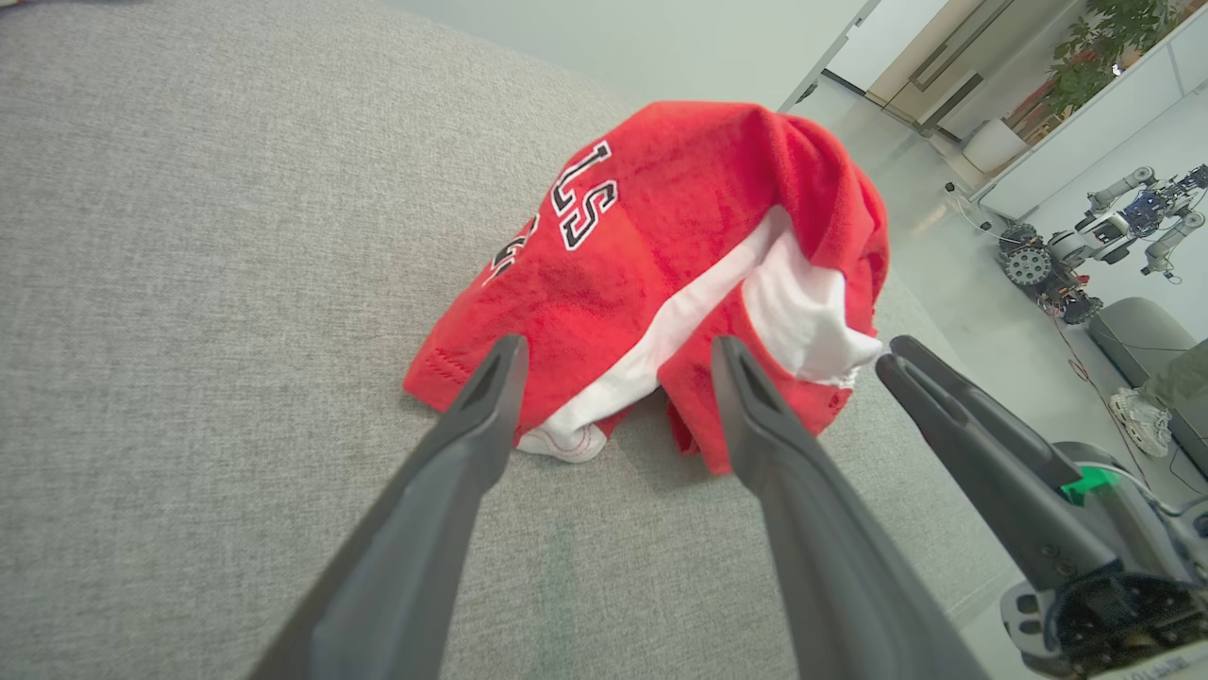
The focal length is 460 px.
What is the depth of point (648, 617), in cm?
16.6
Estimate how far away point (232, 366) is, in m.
0.132
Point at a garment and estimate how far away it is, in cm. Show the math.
Position in the image: (702, 234)
Edges: (563, 458), (828, 133)
Span in pixels = √((828 − 563)² + (458 − 133)²) = 419 px
Real span ≈ 13.8 cm
Distance from the camera = focal length × real span / span in pixels = 460 × 13.8 / 419 = 15.2 cm
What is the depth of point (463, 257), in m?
0.193
